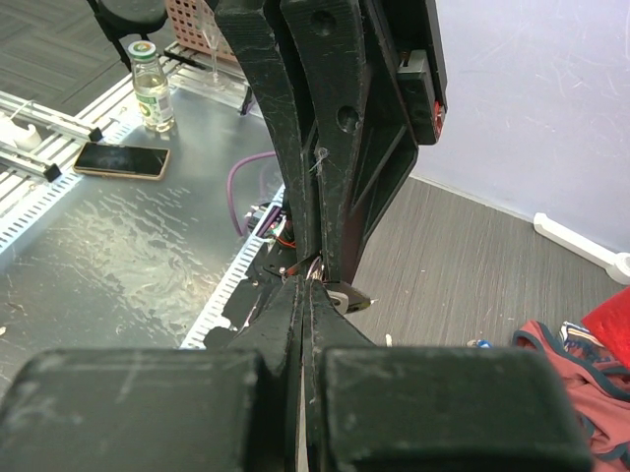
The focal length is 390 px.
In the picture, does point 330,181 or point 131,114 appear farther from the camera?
point 131,114

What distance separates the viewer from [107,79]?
6.566 ft

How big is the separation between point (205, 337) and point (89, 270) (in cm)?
22.1

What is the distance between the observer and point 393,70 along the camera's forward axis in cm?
14.0

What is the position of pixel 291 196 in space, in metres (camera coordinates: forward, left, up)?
(0.162, 0.007, 0.018)

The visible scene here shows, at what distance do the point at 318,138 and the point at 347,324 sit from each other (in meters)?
0.078

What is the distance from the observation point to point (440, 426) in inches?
1.20

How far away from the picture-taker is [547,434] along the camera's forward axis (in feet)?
0.099

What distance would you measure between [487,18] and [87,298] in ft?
2.524

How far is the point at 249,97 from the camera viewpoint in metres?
0.867

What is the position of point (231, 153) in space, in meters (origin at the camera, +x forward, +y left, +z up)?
(0.796, 0.160, 0.178)

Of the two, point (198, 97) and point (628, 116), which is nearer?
point (628, 116)

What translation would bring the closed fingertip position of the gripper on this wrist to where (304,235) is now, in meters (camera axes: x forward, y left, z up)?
(0.015, 0.000, 0.020)

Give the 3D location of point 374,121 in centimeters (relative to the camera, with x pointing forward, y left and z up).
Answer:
(16.4, -2.8, 5.1)

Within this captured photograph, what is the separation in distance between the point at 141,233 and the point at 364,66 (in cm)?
62.3

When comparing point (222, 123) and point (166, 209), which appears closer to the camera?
point (166, 209)

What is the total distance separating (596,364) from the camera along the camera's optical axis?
57.9cm

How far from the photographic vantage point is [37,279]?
59.2cm

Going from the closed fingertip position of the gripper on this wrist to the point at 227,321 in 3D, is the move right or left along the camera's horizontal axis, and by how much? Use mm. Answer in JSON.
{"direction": "left", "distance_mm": 123}

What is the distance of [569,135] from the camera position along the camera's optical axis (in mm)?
693

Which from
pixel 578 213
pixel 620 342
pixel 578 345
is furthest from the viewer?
pixel 578 213

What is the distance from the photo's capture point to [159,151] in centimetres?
76.0

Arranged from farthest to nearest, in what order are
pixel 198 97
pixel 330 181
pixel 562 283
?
pixel 198 97
pixel 562 283
pixel 330 181

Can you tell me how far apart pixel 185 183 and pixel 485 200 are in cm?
61.4

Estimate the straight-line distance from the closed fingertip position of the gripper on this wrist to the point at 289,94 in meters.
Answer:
0.071

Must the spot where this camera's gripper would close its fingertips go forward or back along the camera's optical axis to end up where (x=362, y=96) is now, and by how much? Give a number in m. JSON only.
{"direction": "back", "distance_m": 0.022}

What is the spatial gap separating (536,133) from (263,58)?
74.5cm
